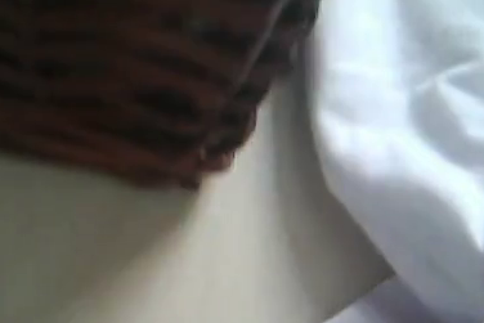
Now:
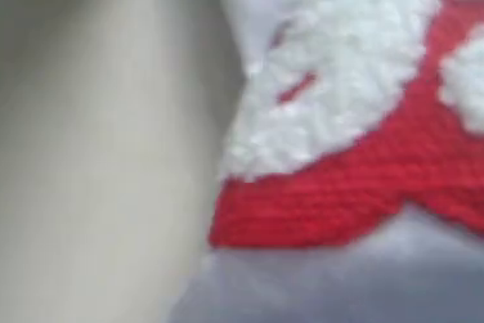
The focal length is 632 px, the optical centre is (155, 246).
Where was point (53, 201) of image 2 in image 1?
out of view
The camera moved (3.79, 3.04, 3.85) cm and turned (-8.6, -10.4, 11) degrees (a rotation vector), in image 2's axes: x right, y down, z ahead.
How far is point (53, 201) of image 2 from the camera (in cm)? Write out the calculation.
Match in image 1: out of view, so can't triangulate
Depth: about 15.5 cm
